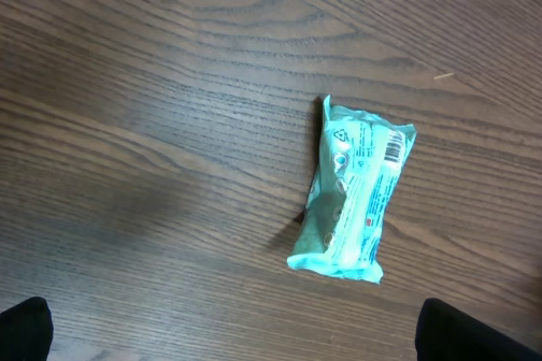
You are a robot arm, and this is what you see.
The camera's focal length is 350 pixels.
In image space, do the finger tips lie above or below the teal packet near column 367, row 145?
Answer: below
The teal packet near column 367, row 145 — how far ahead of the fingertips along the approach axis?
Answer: about 16.0cm
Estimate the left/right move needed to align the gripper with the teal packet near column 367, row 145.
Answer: right 9.6cm
